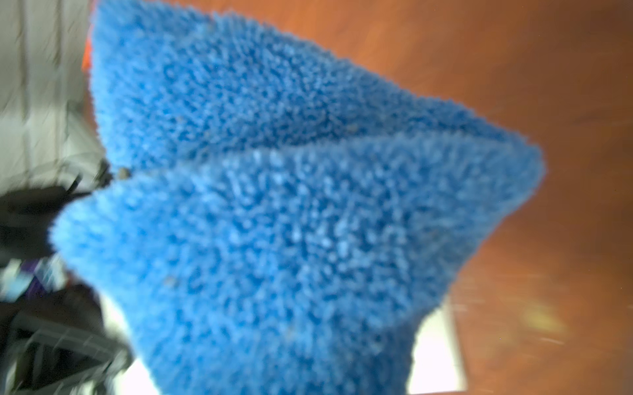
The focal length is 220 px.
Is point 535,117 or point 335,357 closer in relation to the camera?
point 335,357

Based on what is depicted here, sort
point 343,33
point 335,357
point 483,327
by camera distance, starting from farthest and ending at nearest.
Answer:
point 343,33, point 483,327, point 335,357

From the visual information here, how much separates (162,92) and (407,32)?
0.159 metres

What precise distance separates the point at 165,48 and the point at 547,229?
19.3 centimetres

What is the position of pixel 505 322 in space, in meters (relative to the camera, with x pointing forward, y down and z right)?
(0.139, 0.075, 0.125)

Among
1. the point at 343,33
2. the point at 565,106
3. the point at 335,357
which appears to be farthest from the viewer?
the point at 343,33

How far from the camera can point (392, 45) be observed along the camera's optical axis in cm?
15.3

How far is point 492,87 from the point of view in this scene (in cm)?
13.0

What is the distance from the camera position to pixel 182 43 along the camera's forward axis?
0.056 m

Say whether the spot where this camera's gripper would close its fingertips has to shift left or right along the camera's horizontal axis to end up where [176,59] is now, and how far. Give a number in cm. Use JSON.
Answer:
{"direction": "left", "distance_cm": 3.3}

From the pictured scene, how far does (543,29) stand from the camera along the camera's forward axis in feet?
0.387

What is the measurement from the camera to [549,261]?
4.98 inches

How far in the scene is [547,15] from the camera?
11.7cm

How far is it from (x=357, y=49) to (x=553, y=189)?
0.145m

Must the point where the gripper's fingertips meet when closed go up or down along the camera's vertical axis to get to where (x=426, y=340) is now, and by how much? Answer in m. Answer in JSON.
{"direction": "down", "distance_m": 0.050}

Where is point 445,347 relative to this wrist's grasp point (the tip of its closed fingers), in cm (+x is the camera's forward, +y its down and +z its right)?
(6.2, 5.1, 9.8)

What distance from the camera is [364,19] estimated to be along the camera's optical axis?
16.0 centimetres

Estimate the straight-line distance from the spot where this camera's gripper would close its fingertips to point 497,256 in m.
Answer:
0.127

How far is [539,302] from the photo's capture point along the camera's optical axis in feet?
0.428

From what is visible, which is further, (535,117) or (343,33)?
(343,33)

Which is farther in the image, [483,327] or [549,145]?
[483,327]

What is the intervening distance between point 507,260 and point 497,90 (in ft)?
0.314

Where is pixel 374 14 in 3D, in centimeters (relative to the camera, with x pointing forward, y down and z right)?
(15.7, -11.9, 4.8)

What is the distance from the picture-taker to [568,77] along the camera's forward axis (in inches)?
4.54

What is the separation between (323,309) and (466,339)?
0.507 feet

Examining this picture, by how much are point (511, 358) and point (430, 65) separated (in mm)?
182

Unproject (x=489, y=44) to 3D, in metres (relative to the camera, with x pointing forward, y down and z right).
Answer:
(0.129, -0.081, 0.107)
